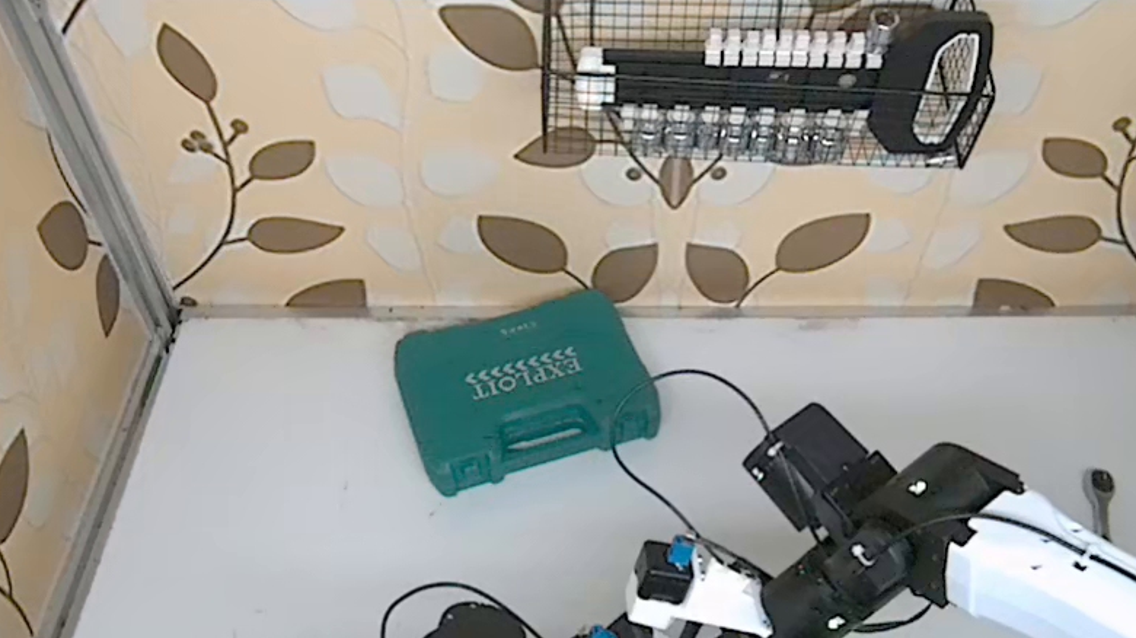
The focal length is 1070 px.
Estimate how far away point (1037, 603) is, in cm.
53.7
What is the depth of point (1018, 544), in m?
0.552
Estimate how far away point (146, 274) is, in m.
1.217
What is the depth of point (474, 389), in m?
1.095
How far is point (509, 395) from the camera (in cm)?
109.3
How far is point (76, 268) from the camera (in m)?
1.121
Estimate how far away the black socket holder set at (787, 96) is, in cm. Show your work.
Edges: (783, 28), (791, 165)
Real size ≈ 11.5 cm
Size in the image = √((791 - 783)² + (165 - 28)²) = 137 px
Distance from the camera = focal length · real size / size in the image = 1070 · 11.5 / 137 = 89.8 cm
